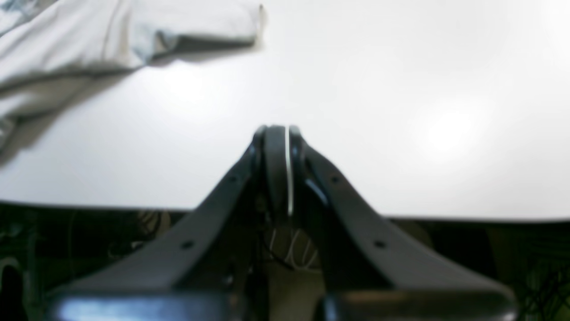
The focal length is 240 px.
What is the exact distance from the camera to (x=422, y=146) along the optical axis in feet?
0.731

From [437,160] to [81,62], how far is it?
1.127 feet

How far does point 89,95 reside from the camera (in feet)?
0.775

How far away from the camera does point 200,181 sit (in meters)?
0.218

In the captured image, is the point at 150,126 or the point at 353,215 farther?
the point at 150,126

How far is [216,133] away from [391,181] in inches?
6.46

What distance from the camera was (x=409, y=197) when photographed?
21.4cm

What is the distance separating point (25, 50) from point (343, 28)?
1.026 ft

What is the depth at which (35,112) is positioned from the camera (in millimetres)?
231

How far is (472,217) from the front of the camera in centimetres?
21.1

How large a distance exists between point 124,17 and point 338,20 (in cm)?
21.9

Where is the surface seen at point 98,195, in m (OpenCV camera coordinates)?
(-0.168, 0.031, 0.217)

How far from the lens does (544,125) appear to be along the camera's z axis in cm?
22.7

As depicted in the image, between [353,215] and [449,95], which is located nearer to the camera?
[353,215]

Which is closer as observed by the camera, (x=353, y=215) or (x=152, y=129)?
(x=353, y=215)

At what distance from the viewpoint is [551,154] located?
0.726ft

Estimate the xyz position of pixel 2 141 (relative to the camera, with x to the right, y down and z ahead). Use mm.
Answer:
(-269, -18, 226)

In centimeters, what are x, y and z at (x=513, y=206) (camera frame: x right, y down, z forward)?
(20.1, 4.0, 21.3)

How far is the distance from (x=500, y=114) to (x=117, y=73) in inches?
14.62

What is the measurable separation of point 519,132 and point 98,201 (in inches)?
15.41

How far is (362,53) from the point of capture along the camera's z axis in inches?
9.51
